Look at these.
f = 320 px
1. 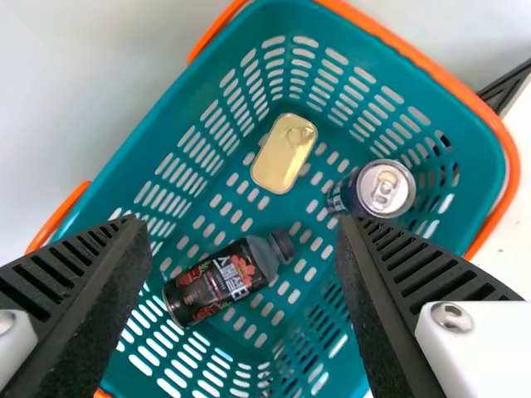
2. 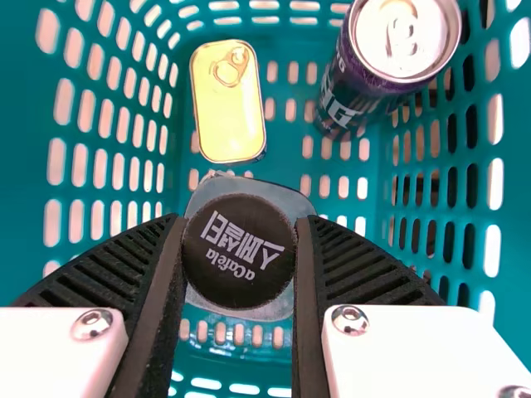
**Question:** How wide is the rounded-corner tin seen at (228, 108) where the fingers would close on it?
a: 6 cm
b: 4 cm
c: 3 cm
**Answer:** a

